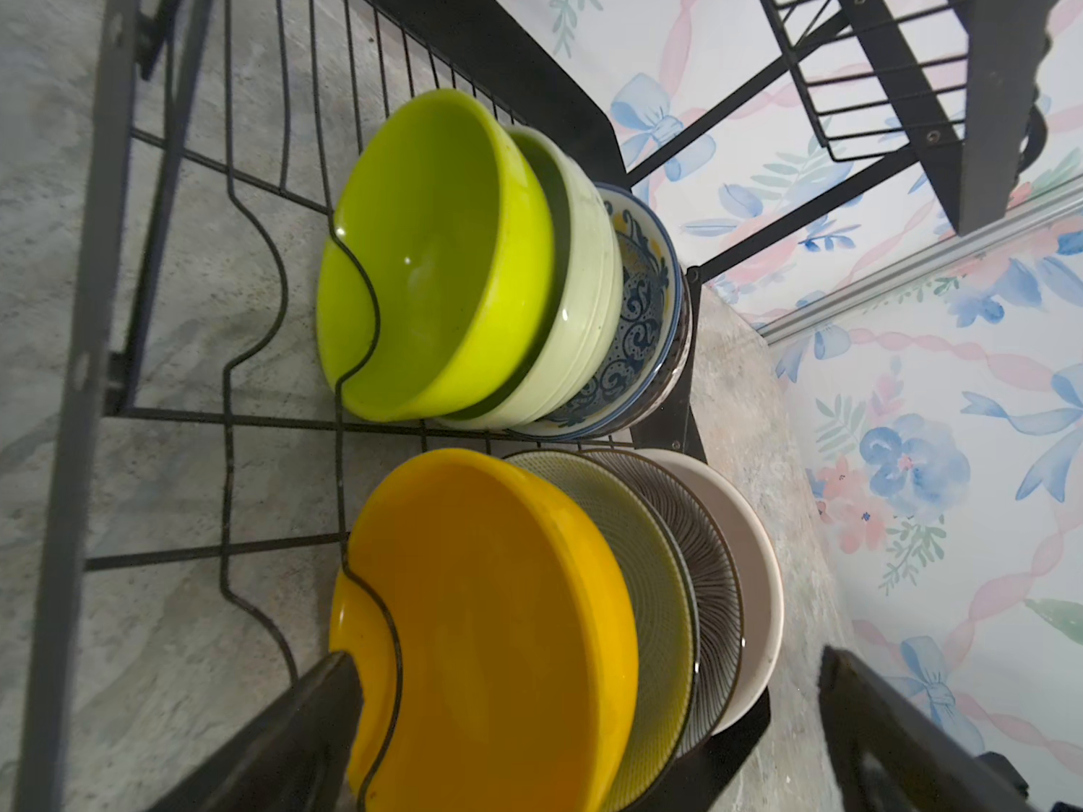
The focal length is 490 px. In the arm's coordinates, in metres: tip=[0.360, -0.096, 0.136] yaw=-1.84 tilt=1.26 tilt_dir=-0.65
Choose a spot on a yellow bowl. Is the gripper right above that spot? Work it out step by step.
Yellow bowl: at (490, 565)
Spot straight below the gripper: (320, 705)
Error right in the picture ≈ 0.008 m
Error up in the picture ≈ 0.030 m
Picture right, in the arm's axes = (cos(yaw), sin(yaw)) = (cos(-1.84), sin(-1.84)) = (-0.266, -0.964)
Picture up, in the arm's axes = (-sin(yaw), cos(yaw)) = (0.964, -0.266)
Move = error right × picture right + error up × picture up = 0.008 × (-0.266, -0.964) + 0.030 × (0.964, -0.266) = (0.027, -0.016) m
Goal = tip + move = (0.360, -0.096) + (0.027, -0.016) = (0.387, -0.112) m
Length of the move = √(0.027² + (-0.016)²) = 0.031 m
Lined up (within 0.02 m)? 0.031 ≥ 0.02, so no
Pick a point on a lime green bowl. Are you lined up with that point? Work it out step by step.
Lime green bowl: at (441, 216)
Spot straight below the gripper: (320, 705)
Error right in the picture ≈ -0.030 m (measured in the arm's xy plane; from this camera angle, the point appears right of the landing spot)
Error up in the picture ≈ 0.151 m
Picture right, in the arm's axes = (cos(yaw), sin(yaw)) = (cos(-1.84), sin(-1.84)) = (-0.266, -0.964)
Picture up, in the arm's axes = (-sin(yaw), cos(yaw)) = (0.964, -0.266)
Move = error right × picture right + error up × picture up = -0.030 × (-0.266, -0.964) + 0.151 × (0.964, -0.266) = (0.154, -0.011) m
Goal = tip + move = (0.360, -0.096) + (0.154, -0.011) = (0.514, -0.107) m
Length of the move = √(0.154² + (-0.011)²) = 0.154 m
Lined up (within 0.02 m)? 0.154 ≥ 0.02, so no
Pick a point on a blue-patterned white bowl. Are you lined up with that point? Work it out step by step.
Blue-patterned white bowl: at (591, 415)
Spot straight below the gripper: (320, 705)
Error right in the picture ≈ 0.052 m
Error up in the picture ≈ 0.100 m
Picture right, in the arm's axes = (cos(yaw), sin(yaw)) = (cos(-1.84), sin(-1.84)) = (-0.266, -0.964)
Picture up, in the arm's axes = (-sin(yaw), cos(yaw)) = (0.964, -0.266)
Move = error right × picture right + error up × picture up = 0.052 × (-0.266, -0.964) + 0.100 × (0.964, -0.266) = (0.083, -0.077) m
Goal = tip + move = (0.360, -0.096) + (0.083, -0.077) = (0.443, -0.173) m
Length of the move = √(0.083² + (-0.077)²) = 0.113 m
Lined up (within 0.02 m)? 0.113 ≥ 0.02, so no
